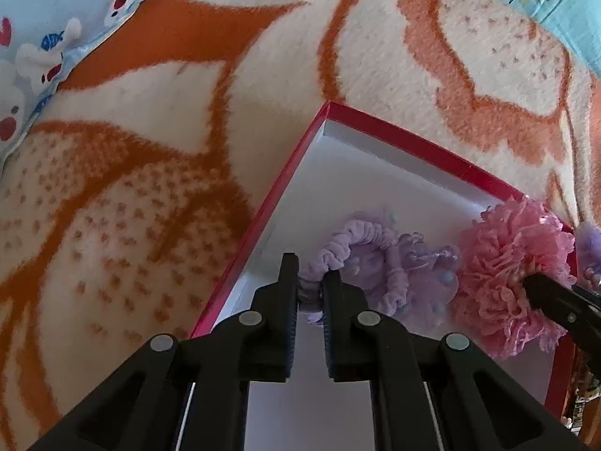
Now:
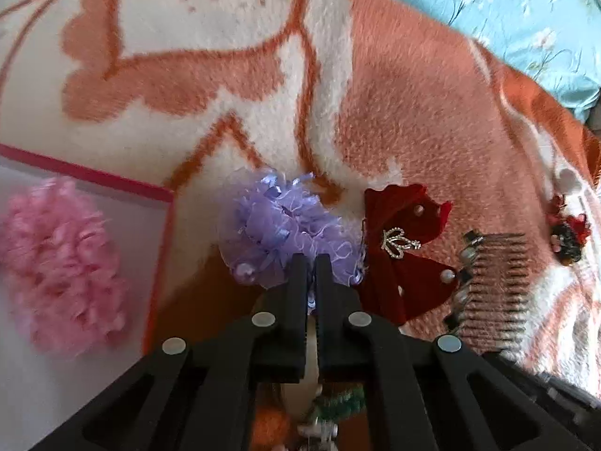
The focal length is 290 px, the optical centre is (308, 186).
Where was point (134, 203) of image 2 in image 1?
hidden
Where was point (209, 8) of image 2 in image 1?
[513, 68]
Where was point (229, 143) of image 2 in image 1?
[557, 193]
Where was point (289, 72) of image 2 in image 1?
[566, 142]
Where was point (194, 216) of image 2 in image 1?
hidden
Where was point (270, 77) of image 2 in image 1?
[561, 145]
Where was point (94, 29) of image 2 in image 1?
[435, 50]
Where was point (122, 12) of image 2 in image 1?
[454, 44]
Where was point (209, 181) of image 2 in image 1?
hidden
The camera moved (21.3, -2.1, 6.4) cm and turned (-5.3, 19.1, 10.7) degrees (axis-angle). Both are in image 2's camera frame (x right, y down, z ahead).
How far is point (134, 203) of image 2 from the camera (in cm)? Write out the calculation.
Match in image 1: hidden, so can't triangulate
Estimated depth: about 15.3 cm
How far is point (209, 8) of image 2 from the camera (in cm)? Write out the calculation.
Match in image 1: (513, 68)
Lens distortion: too large to triangulate
Estimated depth: about 23.5 cm
